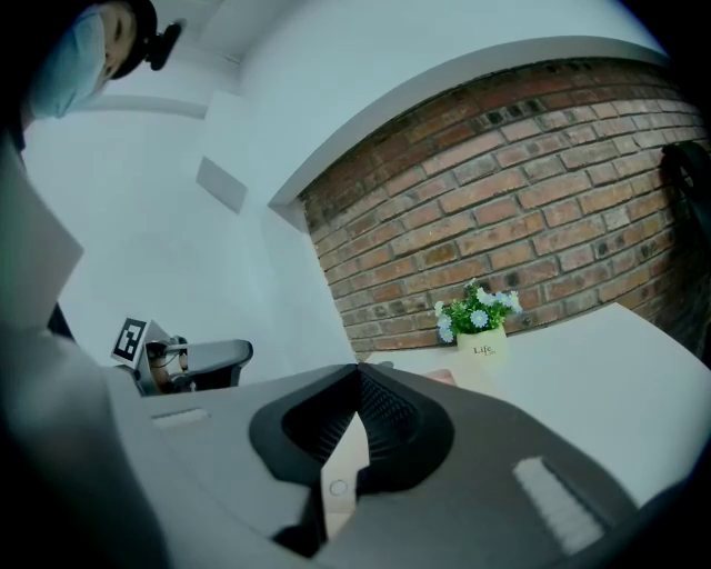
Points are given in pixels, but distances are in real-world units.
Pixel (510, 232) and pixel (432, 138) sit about 13in from each other.
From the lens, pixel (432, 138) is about 14in away.
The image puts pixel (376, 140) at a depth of 17in.
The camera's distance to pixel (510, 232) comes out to 12in.
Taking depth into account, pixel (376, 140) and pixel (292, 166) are 11in apart.
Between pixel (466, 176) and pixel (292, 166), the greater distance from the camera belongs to pixel (292, 166).
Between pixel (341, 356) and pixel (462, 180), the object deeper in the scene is pixel (341, 356).
